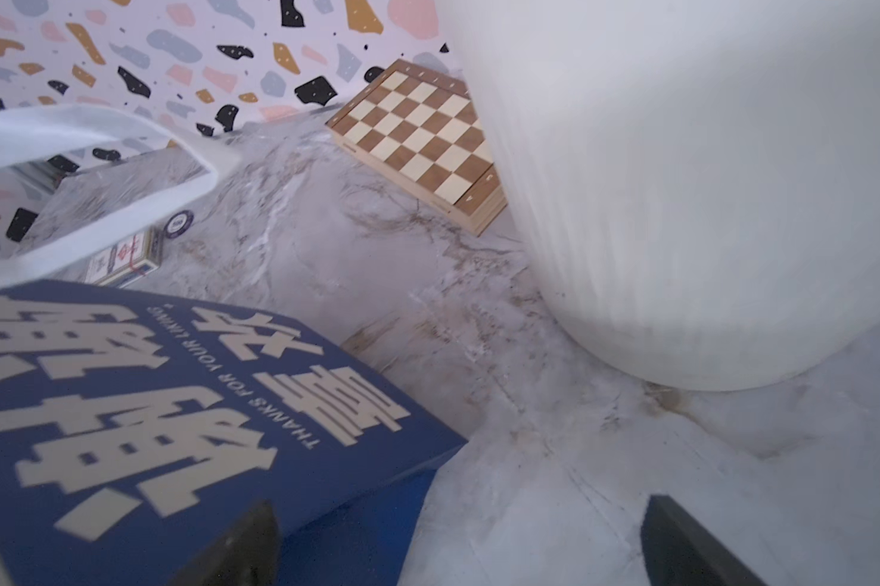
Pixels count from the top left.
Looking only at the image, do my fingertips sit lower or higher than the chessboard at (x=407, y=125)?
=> lower
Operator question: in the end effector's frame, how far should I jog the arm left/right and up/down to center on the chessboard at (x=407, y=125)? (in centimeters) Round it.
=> 6 to the left / 5 up
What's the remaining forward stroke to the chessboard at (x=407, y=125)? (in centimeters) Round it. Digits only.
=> 37
